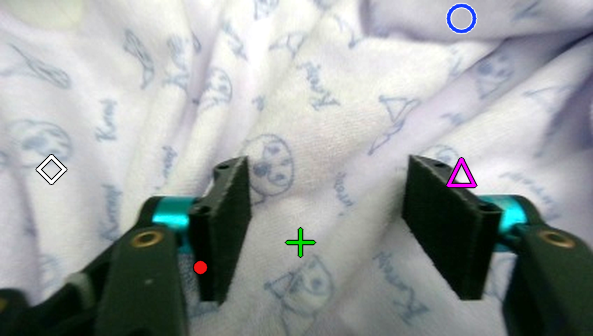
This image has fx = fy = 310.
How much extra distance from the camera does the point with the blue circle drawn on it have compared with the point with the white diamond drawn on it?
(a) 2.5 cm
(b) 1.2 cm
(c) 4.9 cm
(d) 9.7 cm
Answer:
(a) 2.5 cm
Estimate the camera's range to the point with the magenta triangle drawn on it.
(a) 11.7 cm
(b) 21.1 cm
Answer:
(a) 11.7 cm
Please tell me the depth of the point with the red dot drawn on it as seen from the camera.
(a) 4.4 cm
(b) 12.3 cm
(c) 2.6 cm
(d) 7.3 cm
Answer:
(d) 7.3 cm
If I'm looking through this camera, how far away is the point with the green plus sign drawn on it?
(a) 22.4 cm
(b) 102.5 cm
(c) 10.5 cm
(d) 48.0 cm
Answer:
(c) 10.5 cm
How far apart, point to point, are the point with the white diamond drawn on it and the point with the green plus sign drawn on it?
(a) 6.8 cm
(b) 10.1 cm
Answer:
(b) 10.1 cm
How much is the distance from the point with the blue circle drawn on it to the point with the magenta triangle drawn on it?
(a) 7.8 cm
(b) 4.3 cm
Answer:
(a) 7.8 cm
